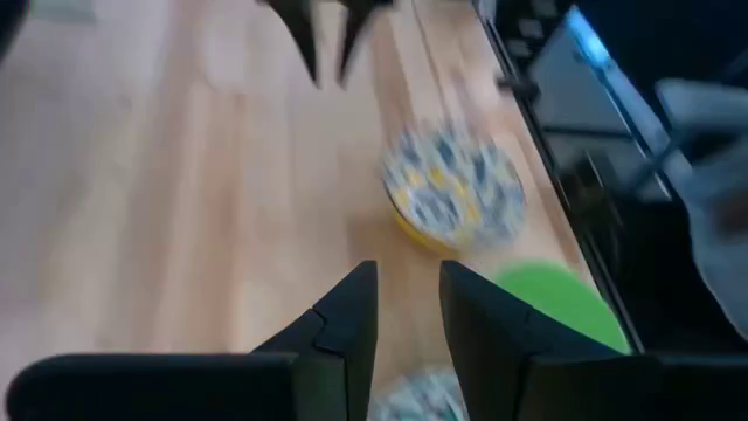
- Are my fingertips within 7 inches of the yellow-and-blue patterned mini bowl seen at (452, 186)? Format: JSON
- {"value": false}
